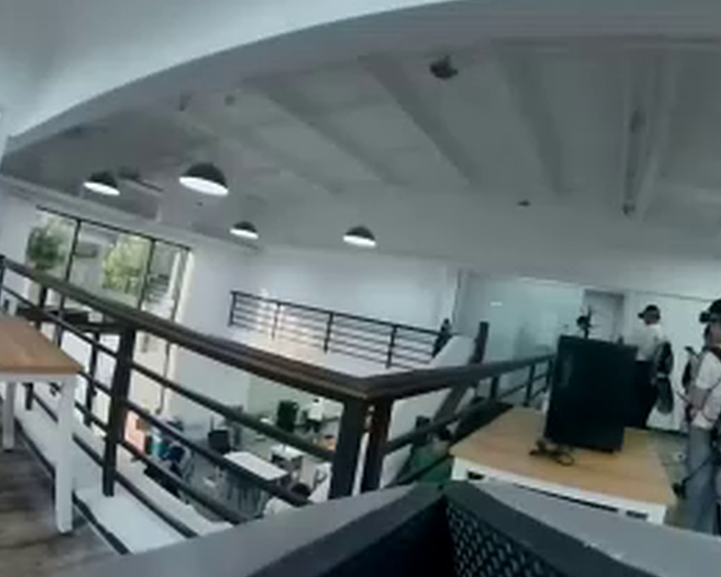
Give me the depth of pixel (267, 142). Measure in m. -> Around 6.561 m.
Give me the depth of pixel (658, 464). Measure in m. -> Around 1.423 m.
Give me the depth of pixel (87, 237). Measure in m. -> Around 7.428 m.
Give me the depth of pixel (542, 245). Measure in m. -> Around 6.411 m.
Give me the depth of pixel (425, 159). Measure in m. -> Around 6.094 m.
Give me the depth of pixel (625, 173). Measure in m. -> Around 4.525 m.
